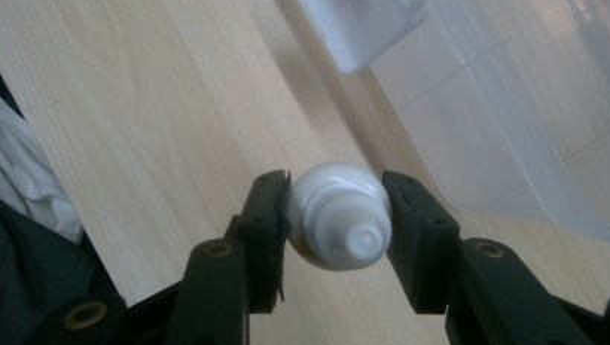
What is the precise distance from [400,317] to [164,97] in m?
0.214

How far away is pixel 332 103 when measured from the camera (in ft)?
0.724

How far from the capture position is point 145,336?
0.193 ft

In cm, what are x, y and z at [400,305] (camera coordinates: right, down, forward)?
(6.5, 9.0, 21.8)

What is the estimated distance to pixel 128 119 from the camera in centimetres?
20.4

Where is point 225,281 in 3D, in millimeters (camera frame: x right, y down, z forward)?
(-15, 20, 59)

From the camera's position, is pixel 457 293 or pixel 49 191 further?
pixel 49 191

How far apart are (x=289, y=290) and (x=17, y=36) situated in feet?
0.772

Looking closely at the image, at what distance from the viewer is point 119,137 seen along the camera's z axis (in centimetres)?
20.3

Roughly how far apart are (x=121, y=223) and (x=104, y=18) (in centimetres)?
13.3

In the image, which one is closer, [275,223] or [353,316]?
[275,223]

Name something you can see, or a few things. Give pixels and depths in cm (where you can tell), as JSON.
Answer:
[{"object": "clear plastic box", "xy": [509, 107]}, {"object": "pale wooden table", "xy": [137, 107], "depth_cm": 20.5}, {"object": "small white bottle", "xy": [338, 214], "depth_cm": 7.3}]

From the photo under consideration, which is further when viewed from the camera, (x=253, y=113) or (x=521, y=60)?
(x=521, y=60)

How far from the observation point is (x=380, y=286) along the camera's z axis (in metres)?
0.217

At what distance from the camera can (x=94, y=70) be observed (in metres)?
0.204

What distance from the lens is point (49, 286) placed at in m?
0.260

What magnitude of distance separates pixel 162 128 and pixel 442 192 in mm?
193

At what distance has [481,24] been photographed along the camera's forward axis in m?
0.237
